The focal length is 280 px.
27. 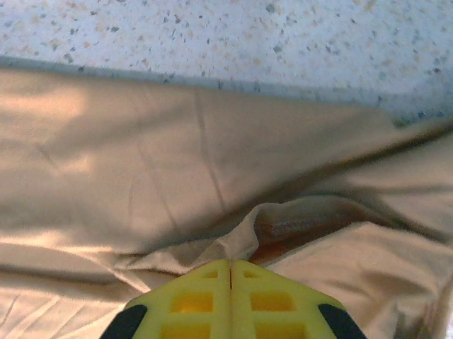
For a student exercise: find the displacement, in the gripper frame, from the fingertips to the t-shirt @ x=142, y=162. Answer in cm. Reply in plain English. Along the gripper's own axes, the t-shirt @ x=142, y=162 is offset from the fingertips by 4.7 cm to the left, 1.2 cm up and 6.6 cm forward.
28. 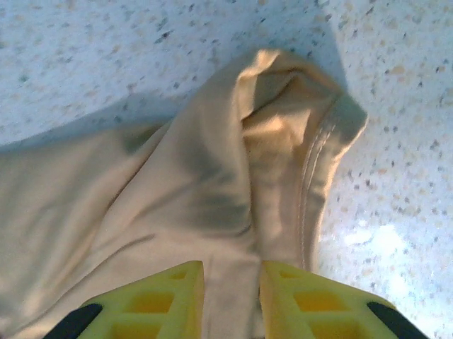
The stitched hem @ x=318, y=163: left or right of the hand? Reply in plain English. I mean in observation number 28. Compared with the jaws, the stitched hem @ x=318, y=163 is off to the right.
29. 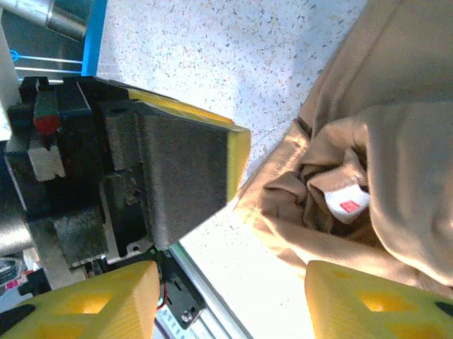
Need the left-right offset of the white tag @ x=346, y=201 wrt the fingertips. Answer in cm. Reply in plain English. The side offset from the fingertips to the white tag @ x=346, y=201 works out to 5.9 cm to the right.
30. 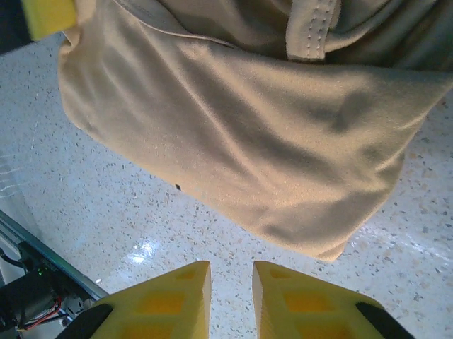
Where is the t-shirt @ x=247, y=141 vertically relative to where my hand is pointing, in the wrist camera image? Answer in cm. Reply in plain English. According to the wrist camera, the t-shirt @ x=247, y=141 sits relative to the claw's center line at 2.7 cm up.
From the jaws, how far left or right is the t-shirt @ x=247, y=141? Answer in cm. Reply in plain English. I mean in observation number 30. The TCP must translate sideways to align with the t-shirt @ x=247, y=141, by 0.8 cm to the right.
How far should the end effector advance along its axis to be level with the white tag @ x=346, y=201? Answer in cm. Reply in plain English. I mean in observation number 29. Depth-wise, along the approach, the white tag @ x=346, y=201 lies in front of the fingers by 5.3 cm.
